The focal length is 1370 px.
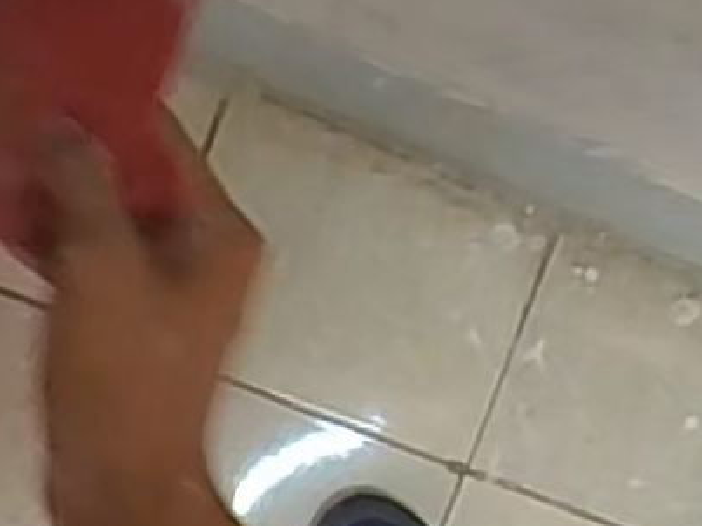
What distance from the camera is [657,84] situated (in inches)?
25.77

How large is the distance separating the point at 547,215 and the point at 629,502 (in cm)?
26.1

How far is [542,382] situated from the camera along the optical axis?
1.181 metres

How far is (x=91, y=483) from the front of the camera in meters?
0.381

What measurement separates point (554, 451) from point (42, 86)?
2.703ft

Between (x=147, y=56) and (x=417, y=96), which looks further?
(x=417, y=96)

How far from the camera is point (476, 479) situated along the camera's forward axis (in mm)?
1164

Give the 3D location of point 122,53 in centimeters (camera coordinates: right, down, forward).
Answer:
(-7.2, -6.6, 43.6)

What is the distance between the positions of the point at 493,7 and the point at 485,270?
51.3cm

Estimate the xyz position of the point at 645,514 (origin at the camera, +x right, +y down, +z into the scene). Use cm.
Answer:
(25.8, 22.0, 119.1)

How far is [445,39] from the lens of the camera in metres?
0.742

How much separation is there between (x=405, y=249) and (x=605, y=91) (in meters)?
0.454

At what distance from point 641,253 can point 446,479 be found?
0.258 m

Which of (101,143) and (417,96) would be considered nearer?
(101,143)

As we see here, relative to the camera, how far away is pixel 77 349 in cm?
38.1

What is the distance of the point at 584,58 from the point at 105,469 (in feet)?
1.193

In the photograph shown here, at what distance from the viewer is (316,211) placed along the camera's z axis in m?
1.132

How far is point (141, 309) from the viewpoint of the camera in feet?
1.271

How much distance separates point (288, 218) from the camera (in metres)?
1.133

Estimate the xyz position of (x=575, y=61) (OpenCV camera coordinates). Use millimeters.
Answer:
(108, -97, 666)
